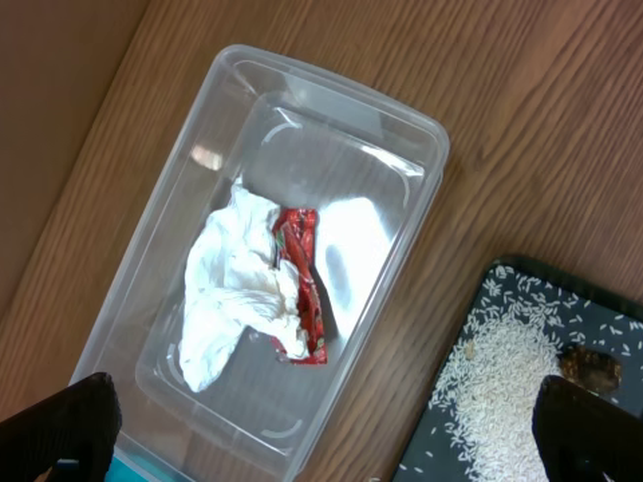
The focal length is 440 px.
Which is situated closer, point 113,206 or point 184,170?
point 184,170

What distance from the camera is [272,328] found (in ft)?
1.103

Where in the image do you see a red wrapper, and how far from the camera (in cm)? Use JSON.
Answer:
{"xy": [306, 280], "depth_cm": 37.4}

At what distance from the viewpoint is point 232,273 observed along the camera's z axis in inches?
15.04

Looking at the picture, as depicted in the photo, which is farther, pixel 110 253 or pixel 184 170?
pixel 110 253

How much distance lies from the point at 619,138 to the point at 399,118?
19.9cm

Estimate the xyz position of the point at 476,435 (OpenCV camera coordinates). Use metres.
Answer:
(0.131, 0.164, 0.364)

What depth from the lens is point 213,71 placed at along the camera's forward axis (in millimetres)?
319

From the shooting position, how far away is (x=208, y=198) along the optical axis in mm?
415

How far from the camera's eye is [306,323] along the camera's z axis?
35.9cm

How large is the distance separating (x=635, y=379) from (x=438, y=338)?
0.502ft

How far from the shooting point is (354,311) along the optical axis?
1.293 ft

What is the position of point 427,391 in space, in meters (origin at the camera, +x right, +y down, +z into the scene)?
(0.093, 0.131, 0.378)

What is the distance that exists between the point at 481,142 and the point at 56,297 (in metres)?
0.458

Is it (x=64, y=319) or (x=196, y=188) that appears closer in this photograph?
(x=196, y=188)

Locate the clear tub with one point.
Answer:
(154, 280)

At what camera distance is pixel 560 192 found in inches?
14.17

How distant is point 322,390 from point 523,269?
205 millimetres

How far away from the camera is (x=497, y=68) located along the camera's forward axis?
375 mm
